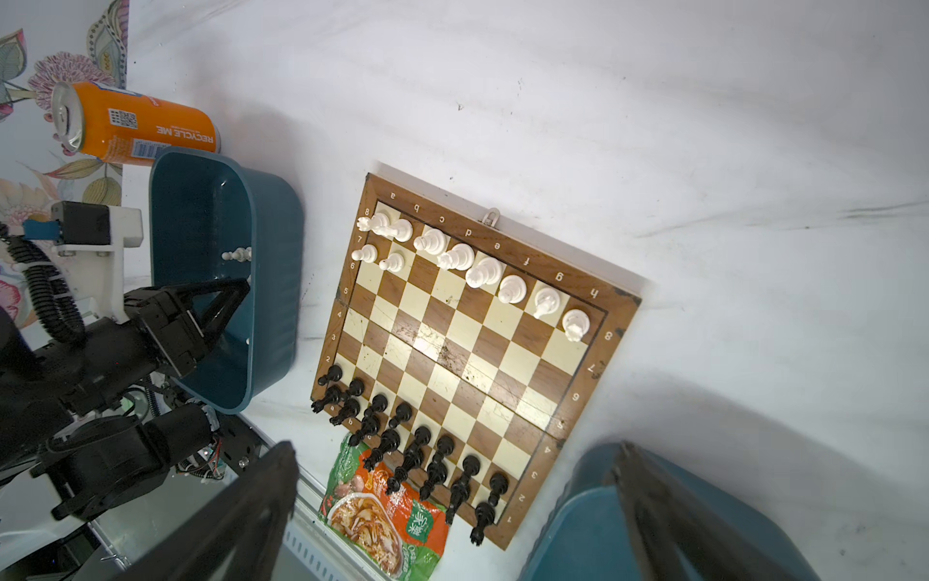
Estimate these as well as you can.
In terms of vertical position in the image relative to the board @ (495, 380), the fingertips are further down.
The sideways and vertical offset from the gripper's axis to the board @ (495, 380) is 0.036 metres to the right and 0.105 metres down.
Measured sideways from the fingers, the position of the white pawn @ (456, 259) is 0.004 metres to the right.
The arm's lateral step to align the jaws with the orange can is 0.303 metres to the left.
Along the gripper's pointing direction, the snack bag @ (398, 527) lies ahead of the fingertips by 0.127 metres.
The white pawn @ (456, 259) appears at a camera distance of 0.256 metres.
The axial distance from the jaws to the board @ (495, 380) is 0.141 metres.
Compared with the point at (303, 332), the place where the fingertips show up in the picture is lower.
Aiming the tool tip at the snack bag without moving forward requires 0.055 metres to the left and 0.278 metres down.
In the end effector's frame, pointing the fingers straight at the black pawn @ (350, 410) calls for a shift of 0.101 metres to the left and 0.171 metres down.
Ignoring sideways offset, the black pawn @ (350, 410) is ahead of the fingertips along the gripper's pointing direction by 0.172 metres.
